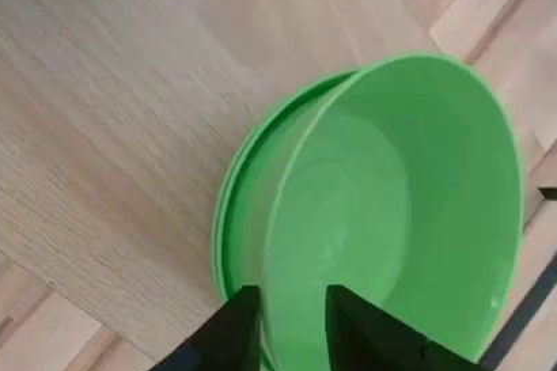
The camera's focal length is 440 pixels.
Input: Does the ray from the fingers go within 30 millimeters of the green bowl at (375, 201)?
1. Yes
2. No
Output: 2
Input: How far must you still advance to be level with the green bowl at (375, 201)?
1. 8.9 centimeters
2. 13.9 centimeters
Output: 1
